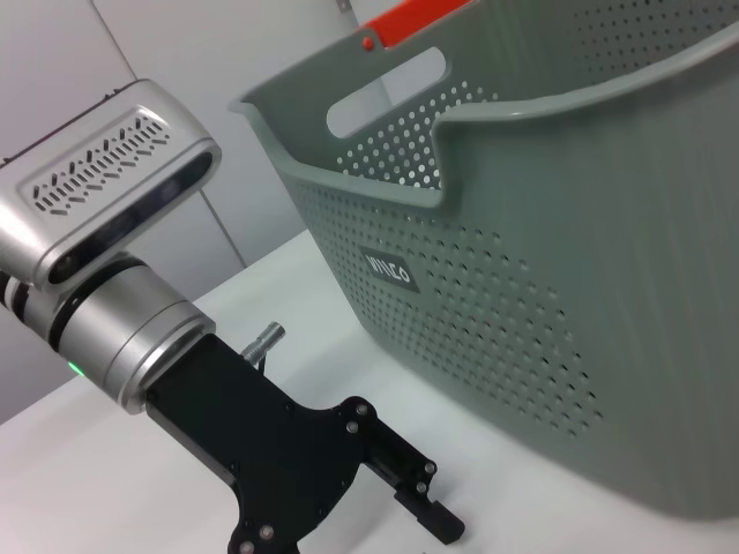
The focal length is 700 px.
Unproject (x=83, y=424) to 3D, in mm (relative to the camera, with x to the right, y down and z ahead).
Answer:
(-255, 126, 615)

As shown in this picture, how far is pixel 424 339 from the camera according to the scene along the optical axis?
1.285ft

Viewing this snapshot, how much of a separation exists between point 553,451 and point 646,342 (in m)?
0.118

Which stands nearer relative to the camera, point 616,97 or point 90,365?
point 616,97

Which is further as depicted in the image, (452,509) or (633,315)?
(452,509)

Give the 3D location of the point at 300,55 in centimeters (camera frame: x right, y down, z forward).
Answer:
(-8.7, -25.6, 80.5)

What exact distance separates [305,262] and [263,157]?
18.1 cm

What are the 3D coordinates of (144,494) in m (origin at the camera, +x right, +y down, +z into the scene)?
(-0.159, 0.148, 0.486)

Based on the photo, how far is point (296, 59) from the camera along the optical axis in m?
0.804

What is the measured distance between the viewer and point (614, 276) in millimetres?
231

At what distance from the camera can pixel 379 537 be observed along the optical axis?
363 mm

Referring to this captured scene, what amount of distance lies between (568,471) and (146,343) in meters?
0.209

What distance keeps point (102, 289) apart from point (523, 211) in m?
0.187

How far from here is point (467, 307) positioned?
323 mm

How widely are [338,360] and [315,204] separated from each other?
0.144m

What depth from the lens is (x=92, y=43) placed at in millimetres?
725

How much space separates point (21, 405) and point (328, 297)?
428mm

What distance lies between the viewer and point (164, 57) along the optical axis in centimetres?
75.4

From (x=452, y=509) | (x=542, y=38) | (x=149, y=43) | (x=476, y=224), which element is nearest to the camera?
(x=476, y=224)

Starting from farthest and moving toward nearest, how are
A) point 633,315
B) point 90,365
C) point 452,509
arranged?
point 452,509, point 90,365, point 633,315

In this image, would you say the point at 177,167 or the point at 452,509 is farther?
the point at 452,509

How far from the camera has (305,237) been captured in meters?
0.776

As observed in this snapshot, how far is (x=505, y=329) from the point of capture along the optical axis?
30.5 centimetres
